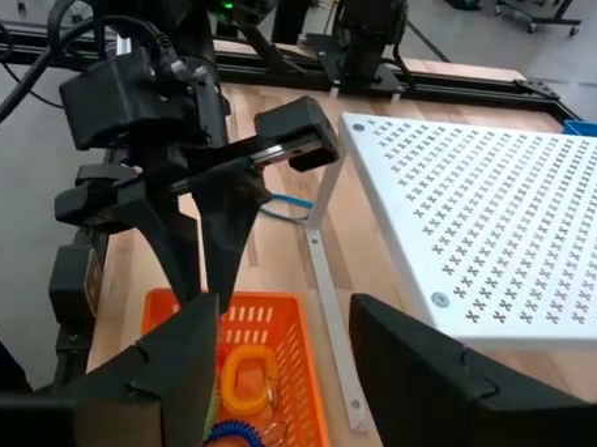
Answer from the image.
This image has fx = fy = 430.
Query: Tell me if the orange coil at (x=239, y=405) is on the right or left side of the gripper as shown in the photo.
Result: left
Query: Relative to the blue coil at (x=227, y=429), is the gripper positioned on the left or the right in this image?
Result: right
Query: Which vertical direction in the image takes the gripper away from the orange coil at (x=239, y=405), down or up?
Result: up
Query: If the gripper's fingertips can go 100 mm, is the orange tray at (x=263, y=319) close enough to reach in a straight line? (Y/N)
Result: N
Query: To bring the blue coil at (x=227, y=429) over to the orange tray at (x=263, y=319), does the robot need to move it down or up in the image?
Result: up
